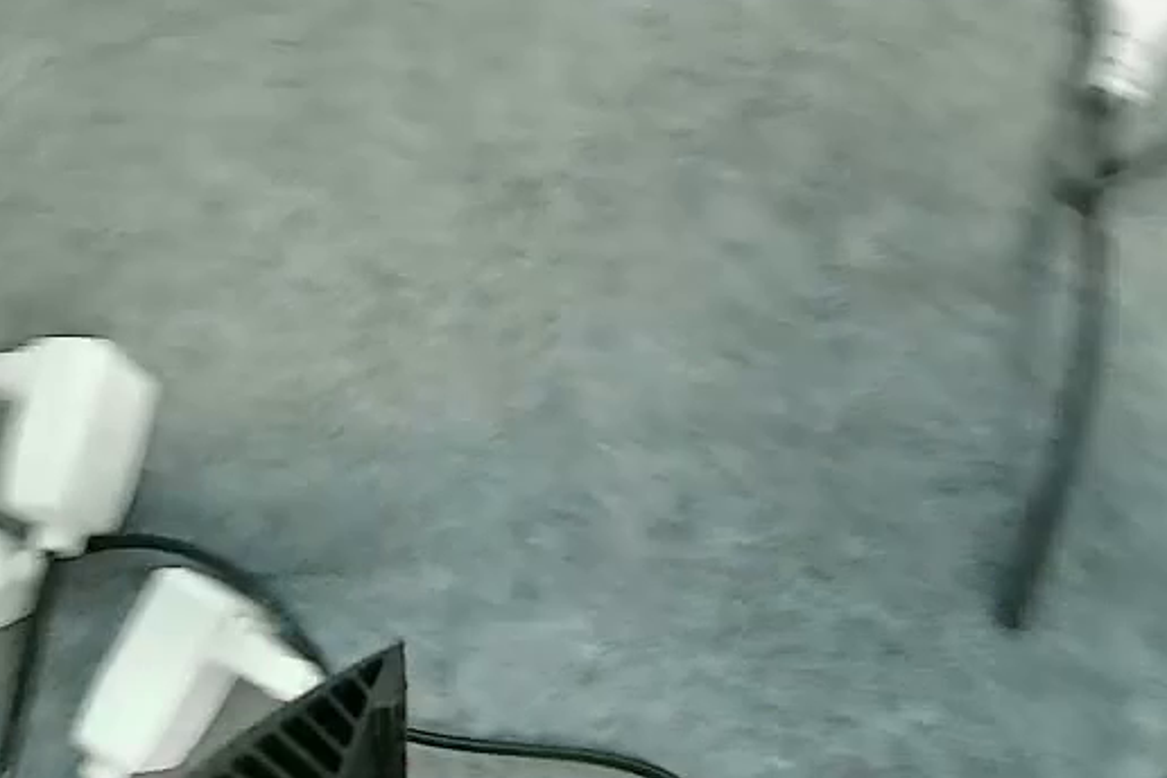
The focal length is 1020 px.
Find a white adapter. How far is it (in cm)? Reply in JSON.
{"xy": [82, 401], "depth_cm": 26.2}
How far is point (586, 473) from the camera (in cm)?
25.6
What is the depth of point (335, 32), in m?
0.30
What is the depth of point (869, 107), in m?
0.26
